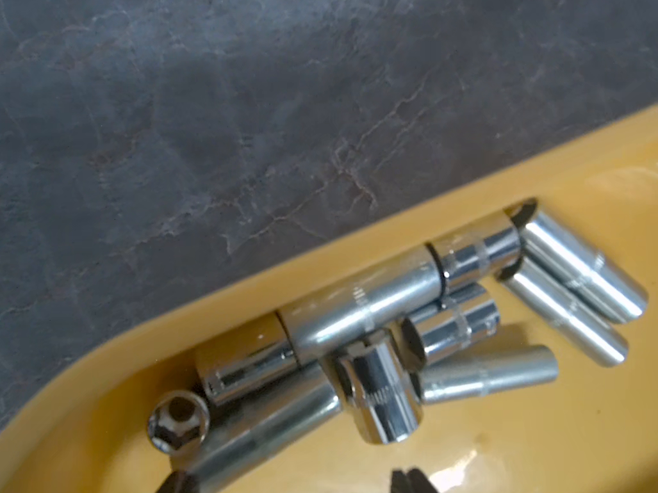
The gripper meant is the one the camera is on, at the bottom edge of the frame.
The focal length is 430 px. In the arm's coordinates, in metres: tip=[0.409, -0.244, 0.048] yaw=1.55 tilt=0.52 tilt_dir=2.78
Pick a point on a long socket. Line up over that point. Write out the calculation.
Long socket: pixel (268, 428)
Where the gripper would land: (279, 451)
Error right in the picture ≈ -0.003 m
Error up in the picture ≈ 0.006 m
Picture right, in the arm's axes = (cos(yaw), sin(yaw)) = (cos(1.55), sin(1.55)) = (0.021, 1.000)
Picture up, in the arm's axes = (-sin(yaw), cos(yaw)) = (-1.000, 0.021)
Move = error right × picture right + error up × picture up = -0.003 × (0.021, 1.000) + 0.006 × (-1.000, 0.021) = (-0.006, -0.003) m
New position = tip + move = (0.409, -0.244) + (-0.006, -0.003) = (0.403, -0.247) m
Length of the move = √((-0.006)² + (-0.003)²) = 0.007 m
Lined up already (within 0.02 m)? 0.007 < 0.02, so yes
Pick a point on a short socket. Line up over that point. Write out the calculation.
Short socket: pixel (382, 394)
Where the gripper would land: (279, 451)
Error right in the picture ≈ 0.028 m
Error up in the picture ≈ 0.013 m
Picture right, in the arm's axes = (cos(yaw), sin(yaw)) = (cos(1.55), sin(1.55)) = (0.021, 1.000)
Picture up, in the arm's axes = (-sin(yaw), cos(yaw)) = (-1.000, 0.021)
Move = error right × picture right + error up × picture up = 0.028 × (0.021, 1.000) + 0.013 × (-1.000, 0.021) = (-0.012, 0.028) m
New position = tip + move = (0.409, -0.244) + (-0.012, 0.028) = (0.397, -0.216) m
Length of the move = √((-0.012)² + 0.028²) = 0.030 m
Lined up already (within 0.02 m)? 0.030 ≥ 0.02, so no
